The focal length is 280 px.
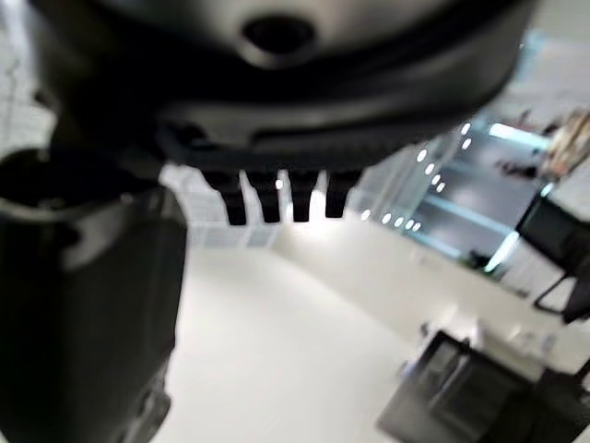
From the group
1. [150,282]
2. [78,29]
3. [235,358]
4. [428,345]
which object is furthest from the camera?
[235,358]

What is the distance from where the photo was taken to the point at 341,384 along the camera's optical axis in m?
1.25

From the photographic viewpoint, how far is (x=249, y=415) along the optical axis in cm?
98.0

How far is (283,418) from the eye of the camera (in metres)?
1.01

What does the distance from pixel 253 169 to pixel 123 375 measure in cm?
5.9

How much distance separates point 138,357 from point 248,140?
5.7 cm

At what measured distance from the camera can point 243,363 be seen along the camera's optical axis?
116.0 cm

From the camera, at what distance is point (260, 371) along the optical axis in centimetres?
115.2

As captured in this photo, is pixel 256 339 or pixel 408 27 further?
pixel 256 339

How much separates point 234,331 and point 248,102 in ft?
4.46

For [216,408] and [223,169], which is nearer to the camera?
[223,169]

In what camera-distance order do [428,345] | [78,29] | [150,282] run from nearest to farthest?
[78,29] → [150,282] → [428,345]

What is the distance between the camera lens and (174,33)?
4.4 centimetres

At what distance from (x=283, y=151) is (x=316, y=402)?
1278 mm

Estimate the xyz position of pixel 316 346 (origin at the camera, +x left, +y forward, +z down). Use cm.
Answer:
(-11.5, 140.5, 58.3)

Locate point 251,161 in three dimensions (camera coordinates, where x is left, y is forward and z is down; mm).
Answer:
(11, 71, -18)

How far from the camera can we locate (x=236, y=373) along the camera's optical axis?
1.11 metres

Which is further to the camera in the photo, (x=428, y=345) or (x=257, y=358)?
(x=257, y=358)

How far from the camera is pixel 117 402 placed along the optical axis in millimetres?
64

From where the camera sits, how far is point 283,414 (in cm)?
102.9

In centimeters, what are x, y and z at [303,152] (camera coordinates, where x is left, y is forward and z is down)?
(-0.2, 6.6, -1.9)

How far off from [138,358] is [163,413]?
0.05 m

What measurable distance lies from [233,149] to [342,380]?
1422mm
